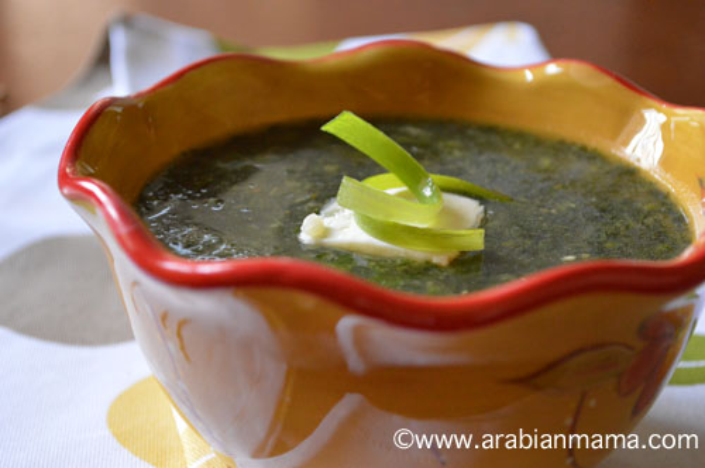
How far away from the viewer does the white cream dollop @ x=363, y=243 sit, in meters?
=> 0.273 m
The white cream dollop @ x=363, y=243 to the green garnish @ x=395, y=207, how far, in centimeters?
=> 1.1 cm
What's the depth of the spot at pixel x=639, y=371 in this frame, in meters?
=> 0.241 m
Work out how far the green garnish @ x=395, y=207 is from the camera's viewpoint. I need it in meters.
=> 0.277 m
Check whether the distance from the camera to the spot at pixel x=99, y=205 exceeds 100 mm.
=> Yep
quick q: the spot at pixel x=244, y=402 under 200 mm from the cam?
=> Nope
